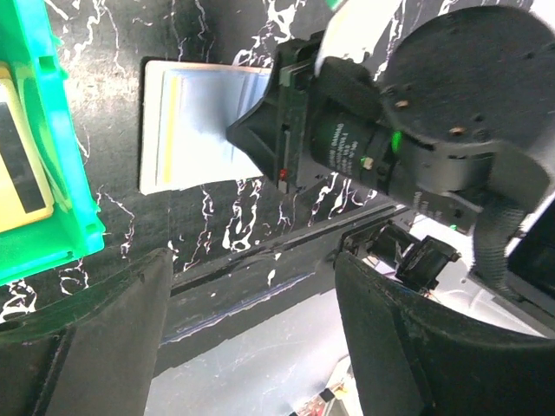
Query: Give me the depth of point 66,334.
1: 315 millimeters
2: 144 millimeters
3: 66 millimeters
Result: 3: 66 millimeters
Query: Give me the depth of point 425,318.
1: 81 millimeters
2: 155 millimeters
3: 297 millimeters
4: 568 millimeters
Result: 1: 81 millimeters
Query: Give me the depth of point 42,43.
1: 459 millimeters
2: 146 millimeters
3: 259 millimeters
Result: 2: 146 millimeters
